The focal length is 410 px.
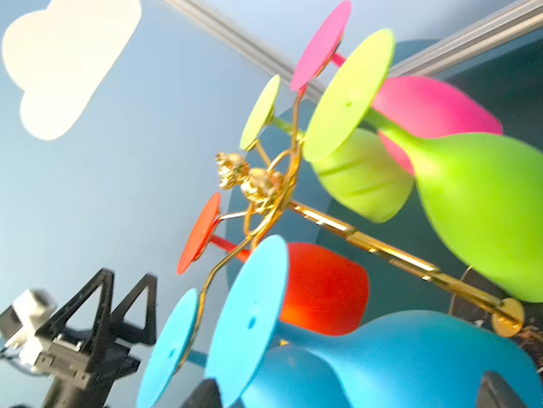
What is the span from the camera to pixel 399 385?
0.205 m

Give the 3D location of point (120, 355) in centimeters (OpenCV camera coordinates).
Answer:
(-15.4, 14.7, 49.3)

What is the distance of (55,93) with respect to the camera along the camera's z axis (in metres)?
0.805

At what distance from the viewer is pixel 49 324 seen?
484 mm

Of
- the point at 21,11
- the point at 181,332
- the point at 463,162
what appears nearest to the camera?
the point at 463,162

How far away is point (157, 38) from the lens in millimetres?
863

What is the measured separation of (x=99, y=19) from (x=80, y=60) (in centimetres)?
8.6

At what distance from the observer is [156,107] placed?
0.863m

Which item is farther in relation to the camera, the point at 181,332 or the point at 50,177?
the point at 50,177

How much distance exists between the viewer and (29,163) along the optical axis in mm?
793

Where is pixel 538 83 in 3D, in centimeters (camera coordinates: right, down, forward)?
(35.1, -14.7, 48.1)

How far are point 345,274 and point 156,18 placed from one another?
27.06 inches

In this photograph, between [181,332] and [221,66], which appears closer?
[181,332]

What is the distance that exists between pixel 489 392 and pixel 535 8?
20.17 inches

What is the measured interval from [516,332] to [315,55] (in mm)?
311

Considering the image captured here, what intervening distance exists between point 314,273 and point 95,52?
65.3cm

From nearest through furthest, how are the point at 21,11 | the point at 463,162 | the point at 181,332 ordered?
the point at 463,162 → the point at 181,332 → the point at 21,11

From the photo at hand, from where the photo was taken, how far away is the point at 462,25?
57.4 centimetres

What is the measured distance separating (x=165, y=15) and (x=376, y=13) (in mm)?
456

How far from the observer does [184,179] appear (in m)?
0.881

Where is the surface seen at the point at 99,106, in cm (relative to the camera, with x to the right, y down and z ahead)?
(-31.4, -17.7, 82.9)

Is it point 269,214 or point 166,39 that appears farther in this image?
point 166,39

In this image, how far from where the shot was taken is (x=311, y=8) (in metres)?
0.711
